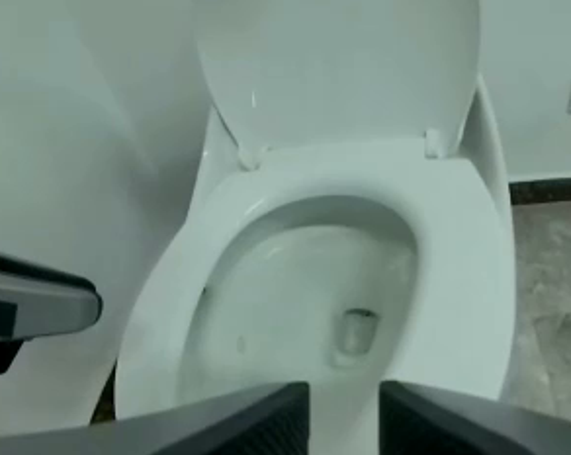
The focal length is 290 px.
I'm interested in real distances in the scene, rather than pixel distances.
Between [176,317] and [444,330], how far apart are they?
0.242 meters

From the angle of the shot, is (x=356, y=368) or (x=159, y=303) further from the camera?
(x=356, y=368)

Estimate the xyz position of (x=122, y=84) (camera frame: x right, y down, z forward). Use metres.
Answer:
(-0.475, -0.403, 0.774)

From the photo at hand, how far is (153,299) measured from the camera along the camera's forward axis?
30.6cm

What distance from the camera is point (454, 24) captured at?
252mm

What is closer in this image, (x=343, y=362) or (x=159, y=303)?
(x=159, y=303)

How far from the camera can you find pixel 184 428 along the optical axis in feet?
0.228

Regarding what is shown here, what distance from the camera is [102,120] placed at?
0.769 metres

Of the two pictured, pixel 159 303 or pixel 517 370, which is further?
pixel 517 370

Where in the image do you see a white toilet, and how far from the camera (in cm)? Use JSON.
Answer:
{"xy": [163, 327], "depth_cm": 27.9}

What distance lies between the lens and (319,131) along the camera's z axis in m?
0.395

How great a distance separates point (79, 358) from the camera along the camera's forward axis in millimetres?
642

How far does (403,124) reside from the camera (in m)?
0.342

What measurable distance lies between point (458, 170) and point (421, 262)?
0.127 metres

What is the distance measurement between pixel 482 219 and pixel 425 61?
19.9cm

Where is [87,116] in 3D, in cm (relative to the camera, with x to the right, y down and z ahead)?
(-53.8, -29.5, 71.9)

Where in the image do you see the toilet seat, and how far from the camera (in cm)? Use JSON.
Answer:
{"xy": [462, 258], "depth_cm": 21.4}

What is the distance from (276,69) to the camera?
0.377m

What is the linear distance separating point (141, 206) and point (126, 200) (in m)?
0.061
